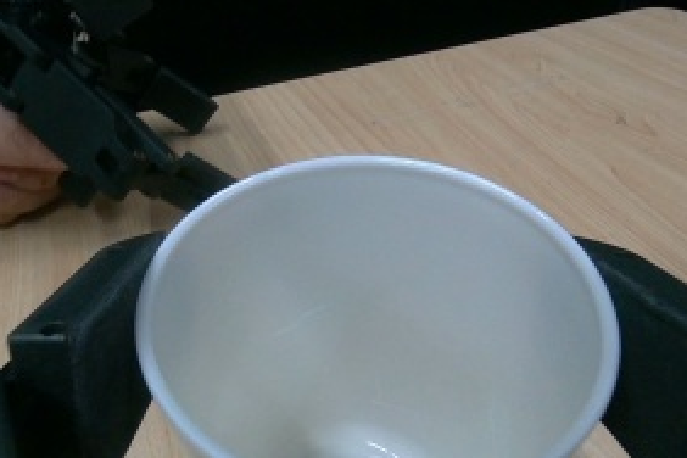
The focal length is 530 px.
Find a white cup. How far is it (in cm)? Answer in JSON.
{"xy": [376, 330], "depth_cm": 13.1}
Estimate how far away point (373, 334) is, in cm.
13.2
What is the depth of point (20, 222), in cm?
26.6
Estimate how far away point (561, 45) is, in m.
0.415
